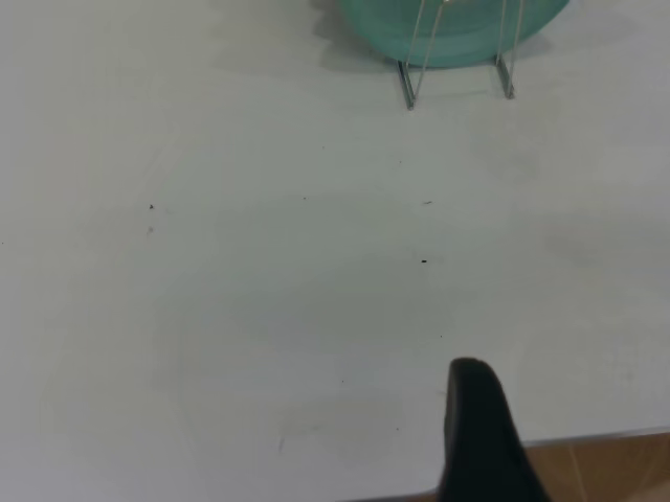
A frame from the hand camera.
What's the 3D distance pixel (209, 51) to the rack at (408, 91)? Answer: approximately 179 mm
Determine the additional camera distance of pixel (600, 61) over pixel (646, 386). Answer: approximately 127 mm
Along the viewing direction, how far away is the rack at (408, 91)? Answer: approximately 544 mm
